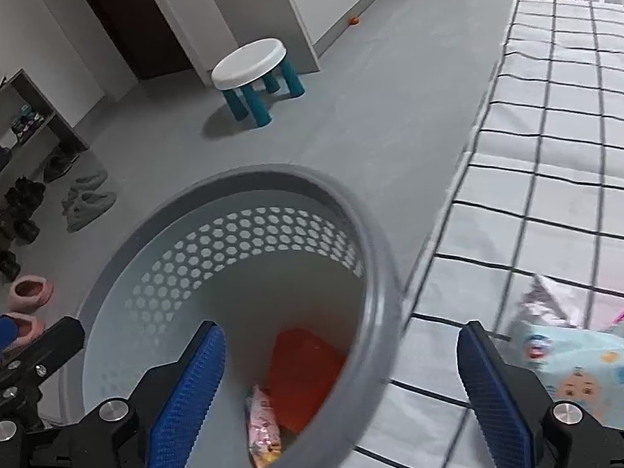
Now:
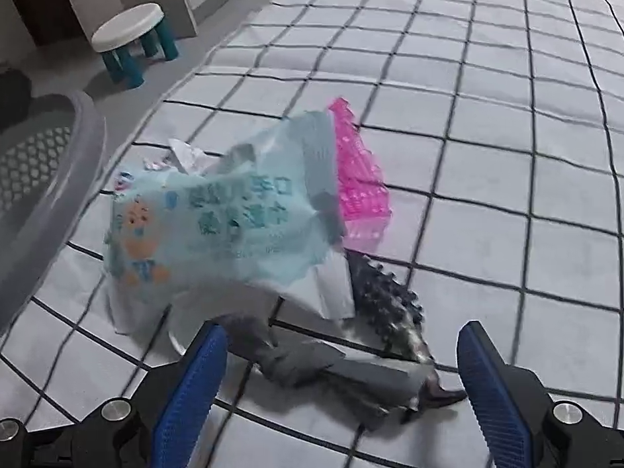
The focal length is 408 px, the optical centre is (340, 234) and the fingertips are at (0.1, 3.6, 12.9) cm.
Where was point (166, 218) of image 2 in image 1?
[616, 392]
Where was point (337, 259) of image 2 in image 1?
out of view
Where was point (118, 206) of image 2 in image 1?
[547, 377]
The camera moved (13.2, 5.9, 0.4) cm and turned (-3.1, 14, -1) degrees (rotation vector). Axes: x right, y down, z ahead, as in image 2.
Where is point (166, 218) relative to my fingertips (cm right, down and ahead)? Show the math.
Same point in image 1: (616, 392)
Lens distortion: too large to triangulate
Depth by eye ≈ 13.7 cm
Right of the camera ≈ -6.3 cm
Down from the camera ≈ -0.6 cm
From the fingertips = (right, down, depth) - fingertips = (-6.3, -0.6, 13.7) - (0.1, 3.6, 12.9) = (-6.4, -4.2, 0.8) cm
Between the fingers? no
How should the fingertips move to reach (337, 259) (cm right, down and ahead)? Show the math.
Same point in image 1: out of view, so can't triangulate
Depth by eye ≈ 14.9 cm
Right of the camera = (x - centre x) · depth / focal length = (337 - 340) · 14.9 / 408 = -0.1 cm
Down from the camera = (y - centre y) · depth / focal length = (259 - 234) · 14.9 / 408 = 0.9 cm
From the fingertips = (right, down, depth) - fingertips = (-0.1, 0.9, 14.9) - (0.1, 3.6, 12.9) = (-0.2, -2.7, 2.0) cm
Between the fingers? no
